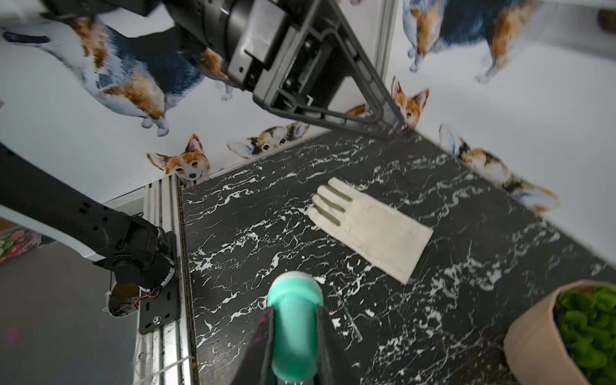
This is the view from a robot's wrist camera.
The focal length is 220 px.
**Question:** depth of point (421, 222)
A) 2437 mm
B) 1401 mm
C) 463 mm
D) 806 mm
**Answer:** C)

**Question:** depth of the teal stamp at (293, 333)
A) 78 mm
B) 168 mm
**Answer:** A)

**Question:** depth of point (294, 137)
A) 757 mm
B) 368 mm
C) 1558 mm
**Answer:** A)

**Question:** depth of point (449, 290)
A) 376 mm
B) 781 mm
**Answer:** A)

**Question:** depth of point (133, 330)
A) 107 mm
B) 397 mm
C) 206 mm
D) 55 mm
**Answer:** B)

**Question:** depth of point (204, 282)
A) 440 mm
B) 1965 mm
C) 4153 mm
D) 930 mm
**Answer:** A)

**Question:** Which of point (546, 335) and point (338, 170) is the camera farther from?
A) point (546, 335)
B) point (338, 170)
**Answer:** B)

